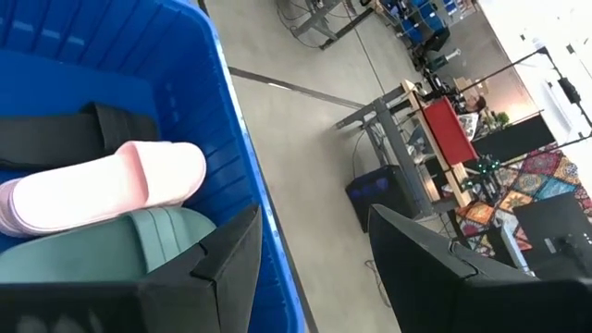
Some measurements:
Should a helper move the pink slide at pixel <110, 189> left or right, as seen here, to put it in line with the gripper? right
To put the pink slide at pixel <110, 189> at the green slide at pixel <110, 250>, which way in the frame must it move? Answer with up or down. down
Please indicate whether the green slide at pixel <110, 250> is to the right or left of the gripper jaws in the image. left
